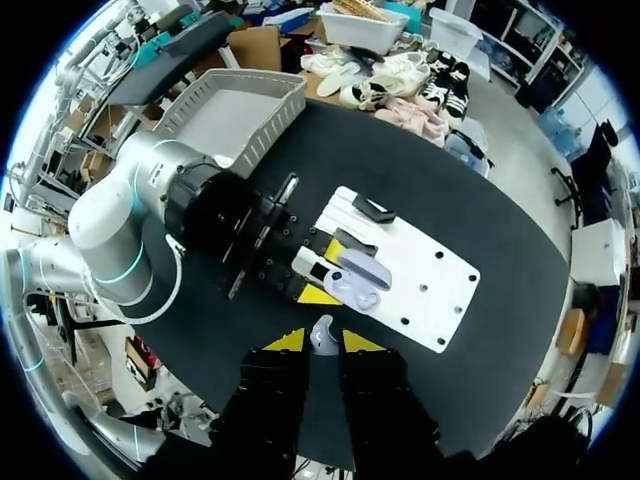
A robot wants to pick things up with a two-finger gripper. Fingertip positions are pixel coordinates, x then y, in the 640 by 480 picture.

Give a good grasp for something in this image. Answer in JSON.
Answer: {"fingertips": [[365, 224], [377, 203]]}

